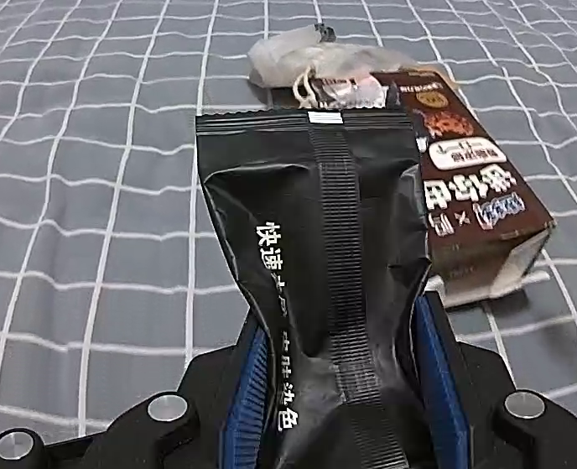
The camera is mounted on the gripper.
Q: Which of the surface at (187, 250) and the surface at (487, 254) is at the front, depth-wise?
a. the surface at (487, 254) b. the surface at (187, 250)
A: a.
Q: Which of the surface at (491, 219) and the surface at (346, 412) is at the front, depth-wise?
a. the surface at (346, 412) b. the surface at (491, 219)
A: a.
Q: Which of the surface at (123, 296) and the surface at (100, 67) is at the front, depth-wise?
a. the surface at (100, 67) b. the surface at (123, 296)
A: b.
Q: How far is the surface at (491, 219) located from the surface at (487, 254) in millimeters?
A: 17 mm.
